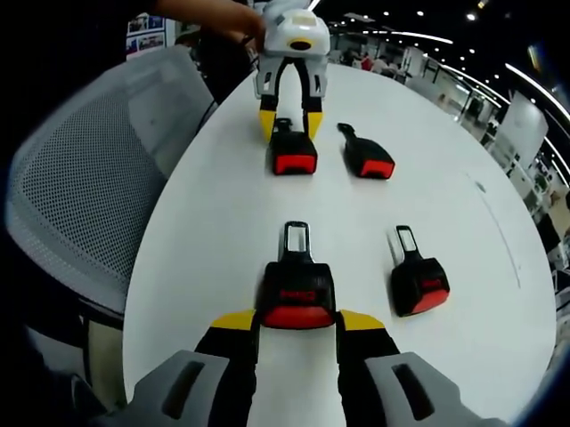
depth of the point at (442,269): 12 centimetres
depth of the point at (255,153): 24 centimetres
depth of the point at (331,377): 10 centimetres
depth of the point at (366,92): 53 centimetres
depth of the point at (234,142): 26 centimetres
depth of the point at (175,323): 12 centimetres
